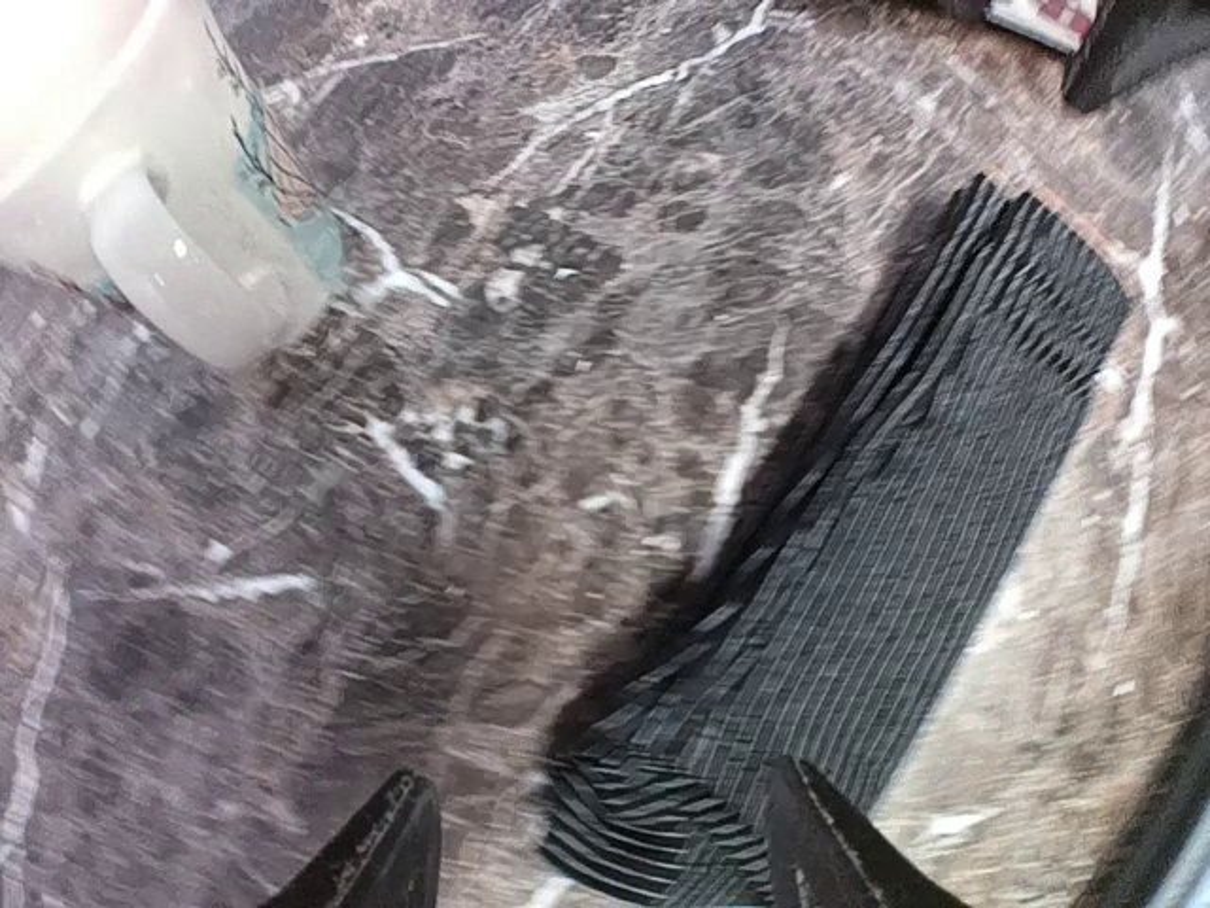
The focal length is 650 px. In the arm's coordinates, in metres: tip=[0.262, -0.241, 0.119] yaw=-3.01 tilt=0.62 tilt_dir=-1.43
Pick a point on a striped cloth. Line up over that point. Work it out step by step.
Striped cloth: pixel (821, 653)
Where the gripper would land: (605, 705)
Offset right in the image ≈ 0.064 m
Offset up in the image ≈ 0.013 m
Image right, in the arm's axes = (cos(yaw), sin(yaw)) = (cos(-3.01), sin(-3.01)) = (-0.991, -0.131)
Image up, in the arm's axes = (-sin(yaw), cos(yaw)) = (0.131, -0.991)
Move = offset right × image right + offset up × image up = 0.064 × (-0.991, -0.131) + 0.013 × (0.131, -0.991) = (-0.062, -0.021) m
Target = tip + move = (0.262, -0.241) + (-0.062, -0.021) = (0.200, -0.262) m
Distance to move = √((-0.062)² + (-0.021)²) = 0.065 m
Lined up already (within 0.02 m)? 0.065 ≥ 0.02, so no
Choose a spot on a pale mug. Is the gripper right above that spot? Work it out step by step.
Pale mug: pixel (95, 103)
Where the gripper would land: (605, 705)
Offset right in the image ≈ -0.100 m
Offset up in the image ≈ 0.126 m
Image right, in the arm's axes = (cos(yaw), sin(yaw)) = (cos(-3.01), sin(-3.01)) = (-0.991, -0.131)
Image up, in the arm's axes = (-sin(yaw), cos(yaw)) = (0.131, -0.991)
Move = offset right × image right + offset up × image up = -0.100 × (-0.991, -0.131) + 0.126 × (0.131, -0.991) = (0.116, -0.112) m
Target = tip + move = (0.262, -0.241) + (0.116, -0.112) = (0.378, -0.353) m
Distance to move = √(0.116² + (-0.112)²) = 0.161 m
Lined up (within 0.02 m)? 0.161 ≥ 0.02, so no
